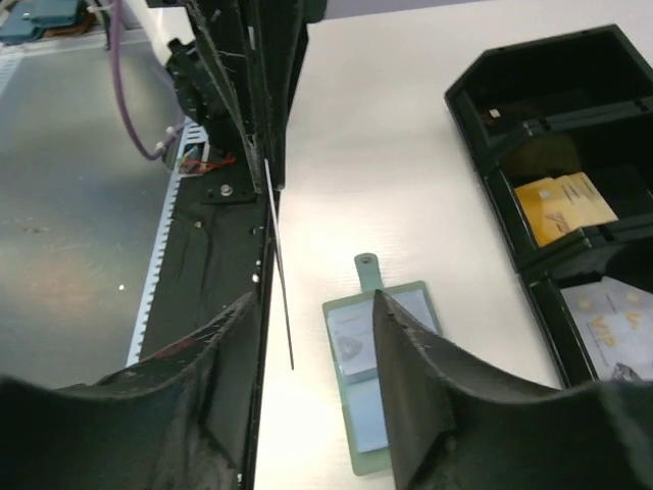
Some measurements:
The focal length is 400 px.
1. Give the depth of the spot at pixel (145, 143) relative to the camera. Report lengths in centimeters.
Roughly 54.4 cm.
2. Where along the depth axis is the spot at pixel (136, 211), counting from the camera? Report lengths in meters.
Roughly 0.487 m.
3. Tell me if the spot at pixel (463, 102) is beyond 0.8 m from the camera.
No.
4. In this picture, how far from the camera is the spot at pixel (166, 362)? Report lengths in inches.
Roughly 3.3 in.
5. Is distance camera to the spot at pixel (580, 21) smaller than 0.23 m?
No.
